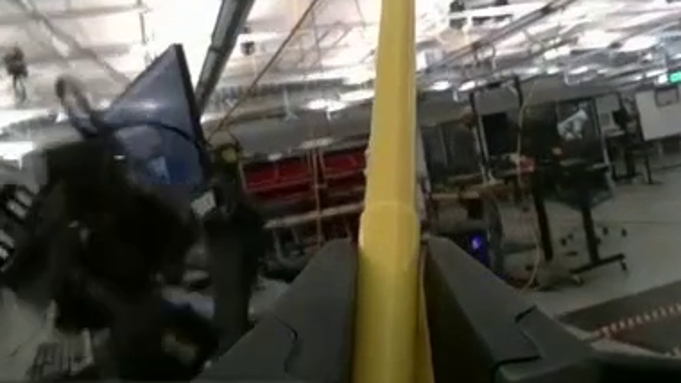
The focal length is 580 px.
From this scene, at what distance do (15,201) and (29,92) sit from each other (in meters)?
4.593

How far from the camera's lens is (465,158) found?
5196mm

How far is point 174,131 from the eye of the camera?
1012 millimetres

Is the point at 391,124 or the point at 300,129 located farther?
the point at 300,129

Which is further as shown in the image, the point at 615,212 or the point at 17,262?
the point at 615,212

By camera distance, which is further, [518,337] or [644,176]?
[644,176]

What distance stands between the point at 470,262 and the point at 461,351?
0.86 inches

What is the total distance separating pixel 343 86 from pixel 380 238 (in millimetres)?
5091

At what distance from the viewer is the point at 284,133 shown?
5.060m

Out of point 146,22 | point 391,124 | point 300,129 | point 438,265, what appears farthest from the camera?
point 300,129

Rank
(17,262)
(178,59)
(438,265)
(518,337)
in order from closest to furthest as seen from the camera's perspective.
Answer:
(518,337), (438,265), (17,262), (178,59)

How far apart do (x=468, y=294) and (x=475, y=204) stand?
16.807 feet

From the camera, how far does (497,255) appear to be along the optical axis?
5.005 m

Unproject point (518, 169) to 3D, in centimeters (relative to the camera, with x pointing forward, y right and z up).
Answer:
(491.2, 147.4, 19.1)

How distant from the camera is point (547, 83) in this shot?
5.412 meters

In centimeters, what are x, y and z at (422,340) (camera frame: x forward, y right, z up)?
(9.0, 1.2, -2.3)

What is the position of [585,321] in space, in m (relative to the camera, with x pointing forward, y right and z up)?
(3.660, 1.489, -0.790)

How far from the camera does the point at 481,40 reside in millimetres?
5302

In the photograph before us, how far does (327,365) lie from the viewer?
2.50 inches

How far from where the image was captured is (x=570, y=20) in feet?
17.613

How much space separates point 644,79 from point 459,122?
190.3 centimetres

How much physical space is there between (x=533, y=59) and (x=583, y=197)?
137.1cm

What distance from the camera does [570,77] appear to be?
549.1 centimetres
